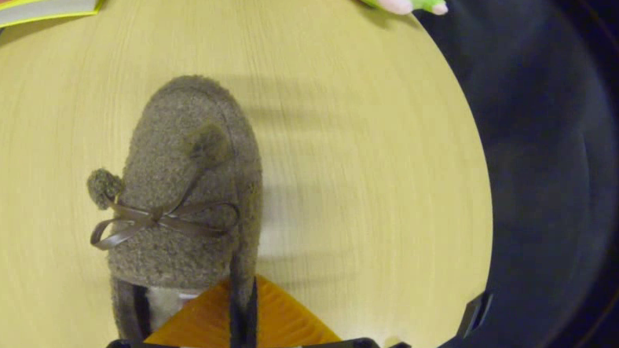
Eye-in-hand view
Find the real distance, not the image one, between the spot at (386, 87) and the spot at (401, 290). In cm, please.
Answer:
Roughly 24.4 cm.
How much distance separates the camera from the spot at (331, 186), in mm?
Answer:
Roughly 215 mm.
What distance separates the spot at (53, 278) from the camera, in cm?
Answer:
Its depth is about 11.4 cm.
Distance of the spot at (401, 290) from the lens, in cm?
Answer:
21.9 cm, roughly.
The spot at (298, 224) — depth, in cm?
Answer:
The depth is 19.6 cm.
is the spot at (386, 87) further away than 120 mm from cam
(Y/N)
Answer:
Y.
